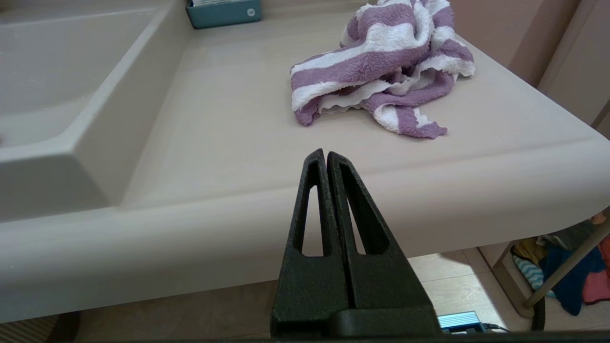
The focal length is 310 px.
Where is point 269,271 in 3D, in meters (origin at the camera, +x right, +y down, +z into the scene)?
(-0.029, 0.076, 0.236)

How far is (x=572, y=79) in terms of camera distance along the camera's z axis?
0.47 meters

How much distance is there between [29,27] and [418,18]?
0.48m

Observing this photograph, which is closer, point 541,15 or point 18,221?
point 18,221

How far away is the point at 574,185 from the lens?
0.748 feet

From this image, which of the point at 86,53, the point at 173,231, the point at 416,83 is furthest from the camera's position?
the point at 86,53

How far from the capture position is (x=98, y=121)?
0.23m

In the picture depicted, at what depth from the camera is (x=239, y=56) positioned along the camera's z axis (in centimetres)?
38.0

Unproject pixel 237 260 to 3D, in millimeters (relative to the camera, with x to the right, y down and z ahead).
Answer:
(-50, 63, 221)

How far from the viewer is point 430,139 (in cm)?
25.3

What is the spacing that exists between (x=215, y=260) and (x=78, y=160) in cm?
11.2

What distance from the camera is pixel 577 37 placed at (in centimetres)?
45.2

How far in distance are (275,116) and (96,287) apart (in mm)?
197

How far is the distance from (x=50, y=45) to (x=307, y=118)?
1.271ft

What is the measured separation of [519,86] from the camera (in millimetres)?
296

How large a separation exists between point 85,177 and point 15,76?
14.20 inches

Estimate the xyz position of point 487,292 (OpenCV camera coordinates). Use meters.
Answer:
(0.552, 0.367, 0.931)

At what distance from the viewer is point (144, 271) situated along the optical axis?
21.8 cm

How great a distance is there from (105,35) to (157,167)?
27.1cm

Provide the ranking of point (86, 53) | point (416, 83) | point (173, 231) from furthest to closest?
point (86, 53), point (416, 83), point (173, 231)

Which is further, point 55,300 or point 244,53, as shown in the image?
point 244,53

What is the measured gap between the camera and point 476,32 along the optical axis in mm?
519

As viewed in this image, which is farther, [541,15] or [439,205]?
[541,15]
